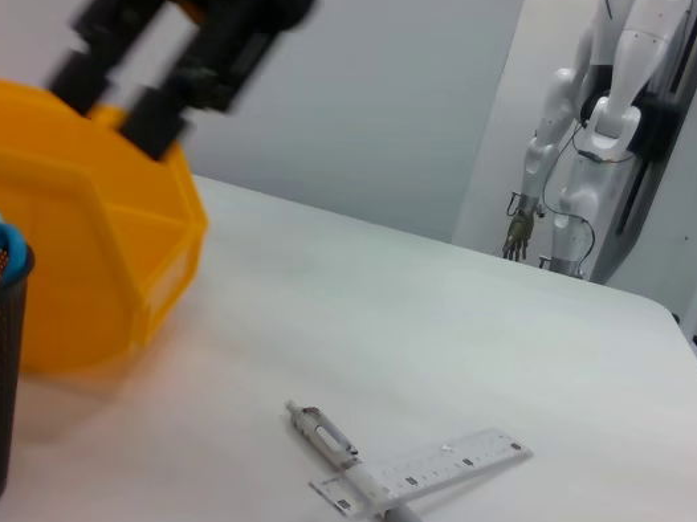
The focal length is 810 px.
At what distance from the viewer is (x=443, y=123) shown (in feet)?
2.926

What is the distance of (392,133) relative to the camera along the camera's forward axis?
89.3cm

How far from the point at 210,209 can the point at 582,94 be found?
1.641 metres

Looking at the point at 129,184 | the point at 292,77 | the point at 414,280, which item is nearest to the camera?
the point at 129,184

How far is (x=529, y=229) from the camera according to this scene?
2.553m

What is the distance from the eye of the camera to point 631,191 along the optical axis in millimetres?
1990

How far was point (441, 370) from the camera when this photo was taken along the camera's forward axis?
1.809 ft

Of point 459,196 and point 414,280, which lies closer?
point 414,280

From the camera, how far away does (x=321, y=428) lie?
425 mm

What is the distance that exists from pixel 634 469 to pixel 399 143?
1.628ft

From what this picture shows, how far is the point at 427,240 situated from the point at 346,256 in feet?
0.428

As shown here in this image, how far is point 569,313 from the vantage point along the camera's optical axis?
716 mm

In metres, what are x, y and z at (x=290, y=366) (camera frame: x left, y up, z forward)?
(0.036, -0.066, 0.506)

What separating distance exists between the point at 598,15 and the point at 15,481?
6.530 ft

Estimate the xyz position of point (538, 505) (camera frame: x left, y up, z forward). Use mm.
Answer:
(-100, -129, 427)

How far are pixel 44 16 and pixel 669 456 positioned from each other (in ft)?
1.975

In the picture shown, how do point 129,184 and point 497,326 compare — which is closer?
point 129,184

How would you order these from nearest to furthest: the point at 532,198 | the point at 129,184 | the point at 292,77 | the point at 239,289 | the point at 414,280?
the point at 129,184 < the point at 239,289 < the point at 414,280 < the point at 292,77 < the point at 532,198

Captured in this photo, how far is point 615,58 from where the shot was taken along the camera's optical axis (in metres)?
1.919

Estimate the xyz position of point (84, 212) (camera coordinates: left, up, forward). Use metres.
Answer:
(0.128, 0.023, 0.390)

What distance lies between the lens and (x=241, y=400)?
0.456 meters

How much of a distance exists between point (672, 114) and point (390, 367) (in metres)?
1.636

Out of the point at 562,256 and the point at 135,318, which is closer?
the point at 135,318
